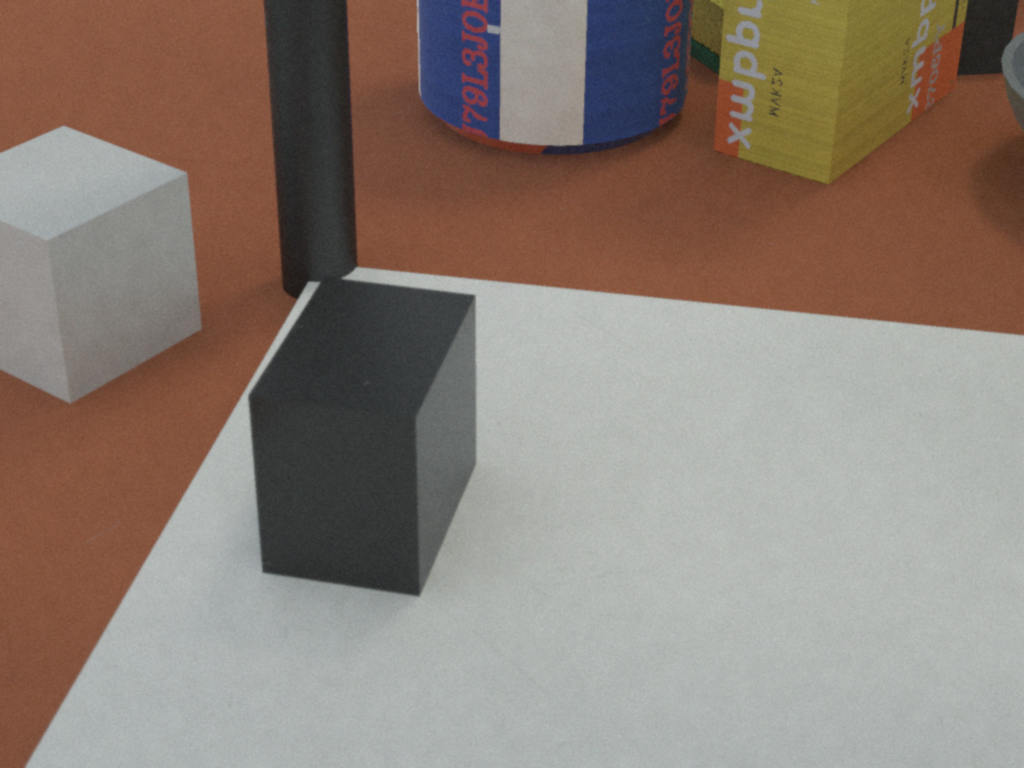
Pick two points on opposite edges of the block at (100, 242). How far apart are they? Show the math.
Physical span ≈ 6.4 cm
Opposite edges: (100, 385), (101, 140)
Span in the image = √((101 − 100)² + (385 − 140)²) = 245 px
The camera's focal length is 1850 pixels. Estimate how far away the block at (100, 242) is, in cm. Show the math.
Distance from the camera = focal length × physical span ÷ span in the image = 1850 × 6.4 ÷ 245 = 48.3 cm
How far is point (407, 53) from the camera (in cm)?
64.0
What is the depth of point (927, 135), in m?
0.59
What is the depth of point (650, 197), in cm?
54.9
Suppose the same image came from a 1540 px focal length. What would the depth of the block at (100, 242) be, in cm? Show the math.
Distance from the camera = focal length × physical span ÷ span in the image = 1540 × 6.4 ÷ 245 = 40.2 cm
